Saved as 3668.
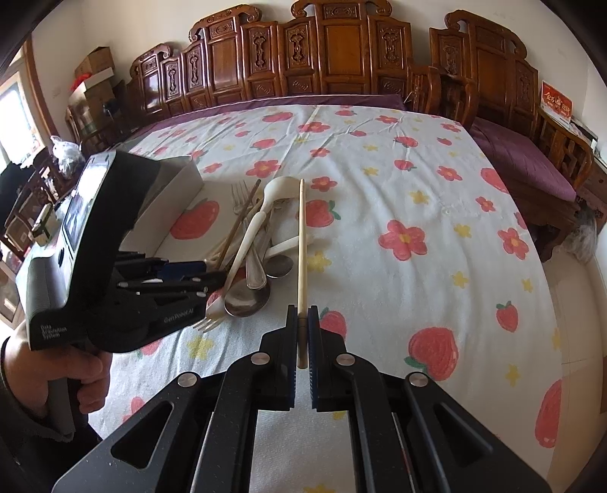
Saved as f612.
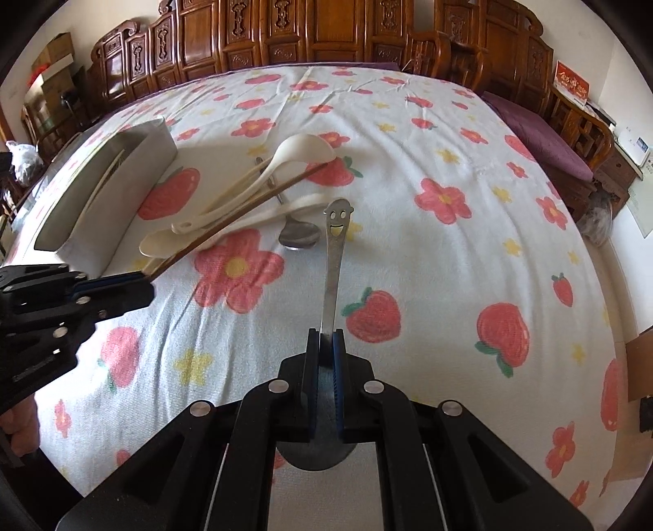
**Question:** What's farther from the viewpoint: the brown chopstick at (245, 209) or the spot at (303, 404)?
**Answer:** the brown chopstick at (245, 209)

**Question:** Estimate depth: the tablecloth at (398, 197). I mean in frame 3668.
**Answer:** 11.1in

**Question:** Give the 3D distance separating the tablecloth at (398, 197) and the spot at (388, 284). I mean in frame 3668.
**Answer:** 5.3in

